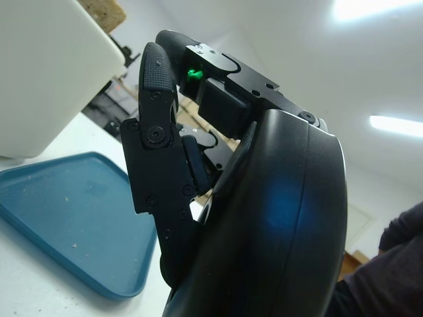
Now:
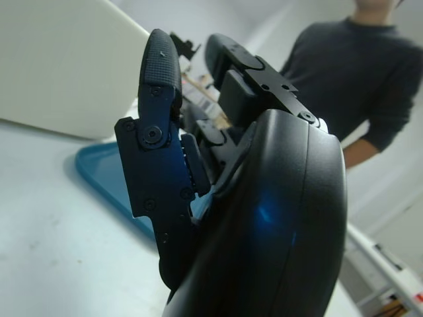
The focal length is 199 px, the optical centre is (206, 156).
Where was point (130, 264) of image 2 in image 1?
out of view
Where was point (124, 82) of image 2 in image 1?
[70, 92]
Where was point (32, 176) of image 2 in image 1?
out of view
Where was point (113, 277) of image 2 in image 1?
out of view
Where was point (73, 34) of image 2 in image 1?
[13, 24]
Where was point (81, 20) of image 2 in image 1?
[28, 9]
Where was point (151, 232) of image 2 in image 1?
[101, 284]
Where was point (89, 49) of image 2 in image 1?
[31, 47]
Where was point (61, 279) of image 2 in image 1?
out of view
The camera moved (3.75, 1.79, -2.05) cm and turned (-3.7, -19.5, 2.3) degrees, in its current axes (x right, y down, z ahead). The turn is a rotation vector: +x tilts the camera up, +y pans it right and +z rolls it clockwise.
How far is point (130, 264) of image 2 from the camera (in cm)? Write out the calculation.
Same point in image 1: out of view, so can't triangulate
Depth by eye ≈ 18.5 cm
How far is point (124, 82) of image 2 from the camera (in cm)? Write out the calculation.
Same point in image 1: (70, 92)
Lens distortion: small
With the camera's turn undone = (70, 92) rotated by (3.7, 19.5, -2.3) degrees = (149, 92)
Shift in x = 149 − 124 = 25 px
Pixels from centre = 149 − 206 = -57 px
Depth = (focal length × move right − pixels from centre × move ahead) / shift = (199 × 3.75 − (-57) × (-2.05)) / 25 = (746.25 − 116.85) / 25 = 629.4 / 25 = 25.2 cm
